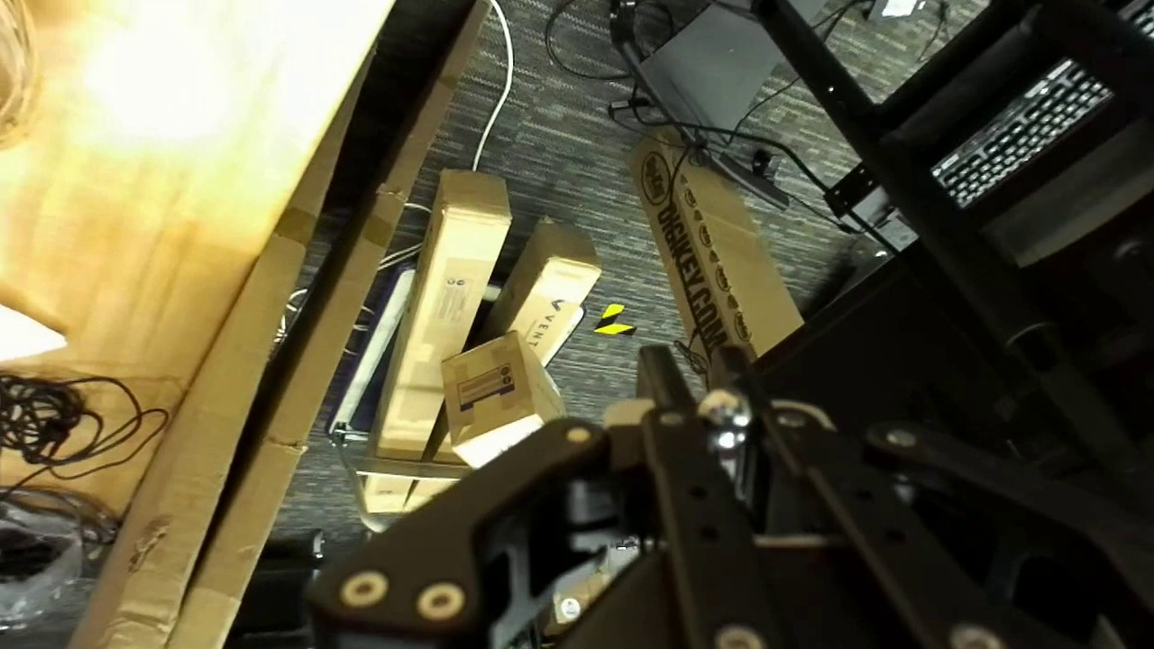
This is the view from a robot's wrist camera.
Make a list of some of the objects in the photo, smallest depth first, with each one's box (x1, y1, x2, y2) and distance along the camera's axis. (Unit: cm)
black cable bundle: [0, 372, 169, 503], 71.3 cm
black keyboard: [934, 4, 1154, 207], 79.5 cm
clear plastic bag: [0, 502, 85, 631], 83.0 cm
long cardboard box: [168, 2, 489, 649], 91.6 cm
small cardboard box: [629, 128, 802, 371], 132.6 cm
small cardboard box: [365, 170, 511, 511], 146.6 cm
small cardboard box: [482, 220, 601, 364], 164.9 cm
small cardboard box: [442, 332, 564, 468], 166.7 cm

